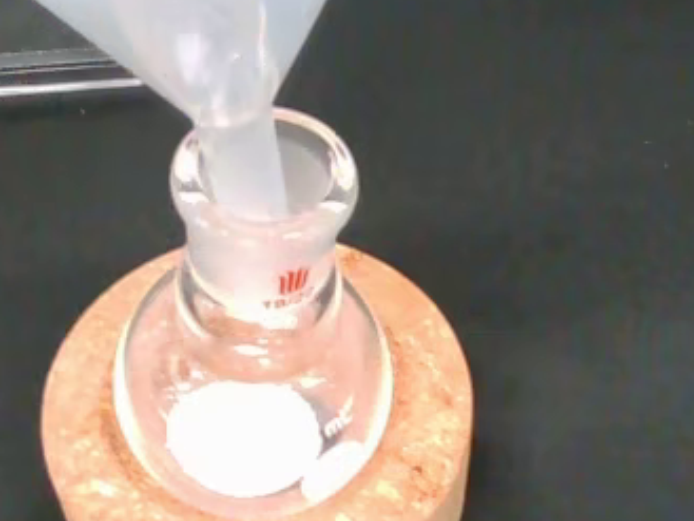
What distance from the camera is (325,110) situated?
0.32 metres

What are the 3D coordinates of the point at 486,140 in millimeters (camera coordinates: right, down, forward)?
(34, -30, 317)

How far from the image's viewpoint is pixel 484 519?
0.25 meters

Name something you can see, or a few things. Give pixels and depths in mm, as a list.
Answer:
- flask (258, 361): 212 mm

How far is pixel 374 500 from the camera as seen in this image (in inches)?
8.62

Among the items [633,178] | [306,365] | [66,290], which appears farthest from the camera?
[633,178]

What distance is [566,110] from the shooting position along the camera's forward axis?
323 mm

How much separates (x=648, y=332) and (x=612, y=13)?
106 mm

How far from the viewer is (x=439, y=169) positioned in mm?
310

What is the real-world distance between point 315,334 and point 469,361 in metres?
0.07

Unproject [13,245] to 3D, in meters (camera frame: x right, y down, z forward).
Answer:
(-0.076, -0.003, 0.295)

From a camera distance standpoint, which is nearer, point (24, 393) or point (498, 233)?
point (24, 393)

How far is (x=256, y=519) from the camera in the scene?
0.708 feet

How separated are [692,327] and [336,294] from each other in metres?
0.10

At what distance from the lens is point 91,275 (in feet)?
0.95

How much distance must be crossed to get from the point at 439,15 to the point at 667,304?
10.8cm

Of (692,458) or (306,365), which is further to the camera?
(692,458)

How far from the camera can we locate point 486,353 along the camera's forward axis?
0.28 metres
